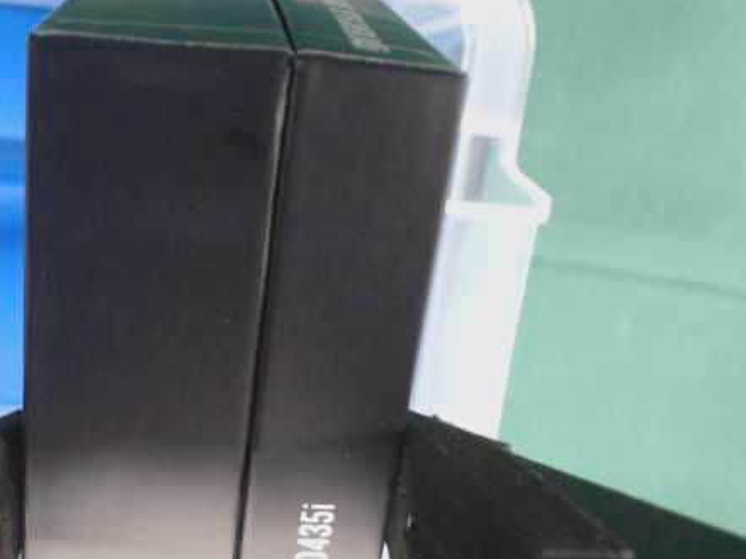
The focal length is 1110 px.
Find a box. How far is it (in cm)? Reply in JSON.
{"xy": [160, 72], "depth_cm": 11.4}
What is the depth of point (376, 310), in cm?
13.2
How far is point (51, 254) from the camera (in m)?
0.124
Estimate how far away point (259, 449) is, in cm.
14.1
